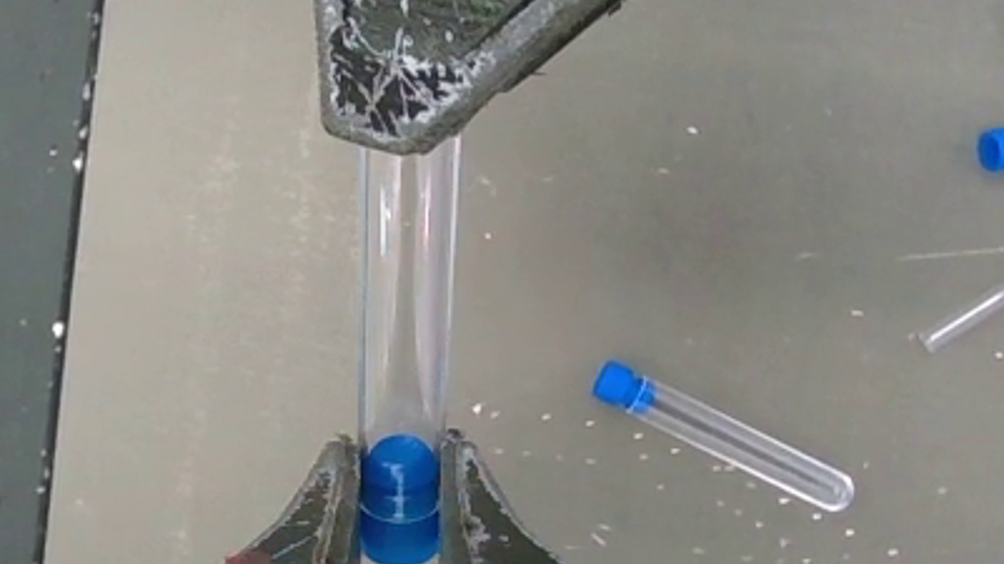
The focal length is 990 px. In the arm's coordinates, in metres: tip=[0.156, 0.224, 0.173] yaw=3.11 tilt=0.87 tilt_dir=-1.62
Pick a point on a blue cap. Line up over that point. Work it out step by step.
Blue cap: at (399, 490)
Going straight down, the gripper lands at: (406, 469)
Error right in the image ≈ -0.001 m
Error up in the image ≈ -0.002 m
Image right, in the arm's axes = (cos(yaw), sin(yaw)) = (cos(3.11), sin(3.11)) = (-1.000, 0.032)
Image up, in the arm's axes = (-sin(yaw), cos(yaw)) = (-0.032, -1.000)
Move = error right × image right + error up × image up = -0.001 × (-1.000, 0.032) + (-0.002) × (-0.032, -1.000) = (0.001, 0.002) m
New position = tip + move = (0.156, 0.224) + (0.001, 0.002) = (0.157, 0.226) m
Length of the move = √(0.001² + 0.002²) = 0.002 m
Lined up before moving (within 0.02 m)? 0.002 < 0.02, so yes
